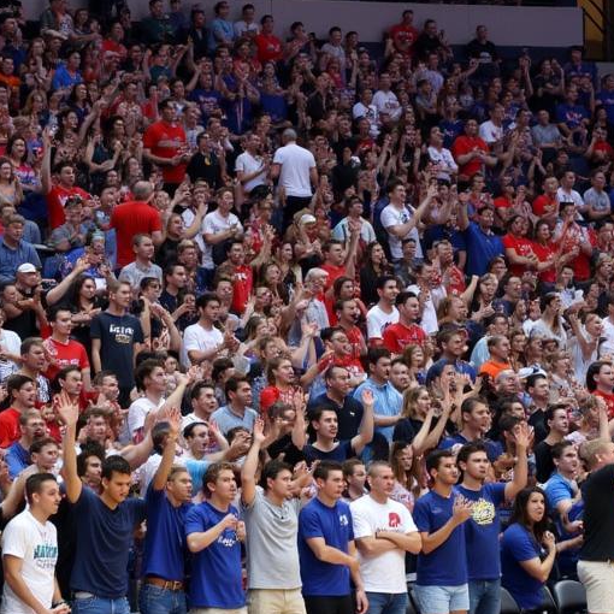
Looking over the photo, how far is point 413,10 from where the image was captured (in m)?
29.8

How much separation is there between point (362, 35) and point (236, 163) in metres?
8.11

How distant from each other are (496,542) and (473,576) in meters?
0.30

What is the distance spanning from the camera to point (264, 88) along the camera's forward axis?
942 inches

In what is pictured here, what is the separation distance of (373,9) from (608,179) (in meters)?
5.34

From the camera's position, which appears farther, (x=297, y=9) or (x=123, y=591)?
(x=297, y=9)

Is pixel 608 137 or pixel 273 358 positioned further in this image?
pixel 608 137

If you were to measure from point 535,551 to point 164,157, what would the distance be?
292 inches

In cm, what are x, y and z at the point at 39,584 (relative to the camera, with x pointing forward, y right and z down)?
(1222, -157, 163)

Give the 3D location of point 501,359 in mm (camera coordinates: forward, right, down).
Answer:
(18144, 1676, 450)

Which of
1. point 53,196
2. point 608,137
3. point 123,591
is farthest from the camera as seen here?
point 608,137

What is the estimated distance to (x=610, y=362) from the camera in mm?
17994

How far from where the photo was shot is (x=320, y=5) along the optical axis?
2863 centimetres

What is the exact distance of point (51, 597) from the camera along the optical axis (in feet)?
40.4

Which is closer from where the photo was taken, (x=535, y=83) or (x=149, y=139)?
(x=149, y=139)

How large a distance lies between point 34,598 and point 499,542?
12.7ft

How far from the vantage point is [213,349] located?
16.7 meters

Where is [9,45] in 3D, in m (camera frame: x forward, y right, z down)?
(21.53, -3.11, -2.73)

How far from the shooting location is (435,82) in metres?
26.1

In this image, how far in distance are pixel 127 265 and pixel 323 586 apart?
17.5 feet

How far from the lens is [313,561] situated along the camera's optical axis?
535 inches

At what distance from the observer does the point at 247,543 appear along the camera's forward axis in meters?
13.4

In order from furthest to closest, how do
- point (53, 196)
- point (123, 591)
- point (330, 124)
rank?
point (330, 124) > point (53, 196) > point (123, 591)
